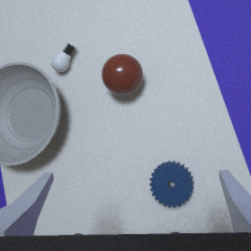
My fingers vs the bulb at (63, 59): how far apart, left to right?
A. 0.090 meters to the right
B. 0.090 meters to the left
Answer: B
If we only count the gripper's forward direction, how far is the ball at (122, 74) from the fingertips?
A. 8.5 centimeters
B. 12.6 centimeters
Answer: B
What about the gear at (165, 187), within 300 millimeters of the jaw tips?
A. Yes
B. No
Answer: A
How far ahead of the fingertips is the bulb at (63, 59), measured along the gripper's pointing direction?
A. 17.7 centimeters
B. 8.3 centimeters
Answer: A
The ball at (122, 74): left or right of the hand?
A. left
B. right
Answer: A
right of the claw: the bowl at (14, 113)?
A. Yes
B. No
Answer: B
